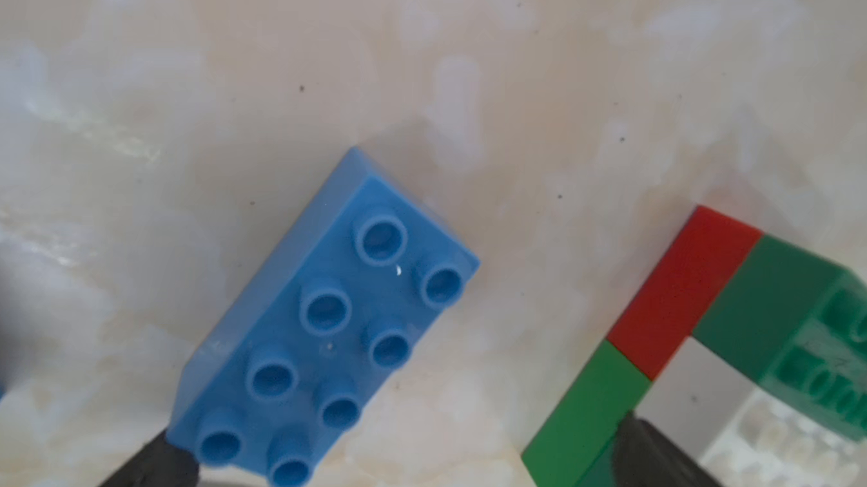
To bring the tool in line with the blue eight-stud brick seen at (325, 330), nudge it left.
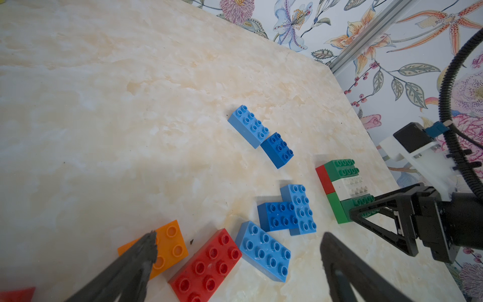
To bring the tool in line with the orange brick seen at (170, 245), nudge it left.
